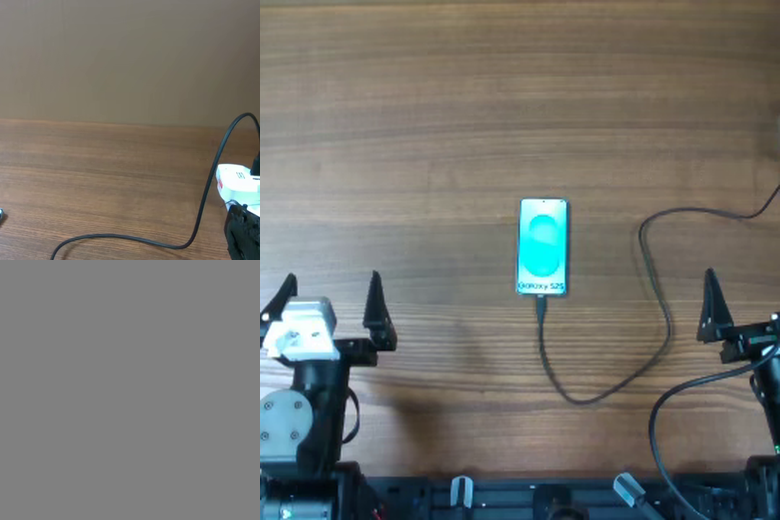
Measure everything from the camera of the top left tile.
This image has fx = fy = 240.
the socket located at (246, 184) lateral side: right
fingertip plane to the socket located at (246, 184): 18.9 cm
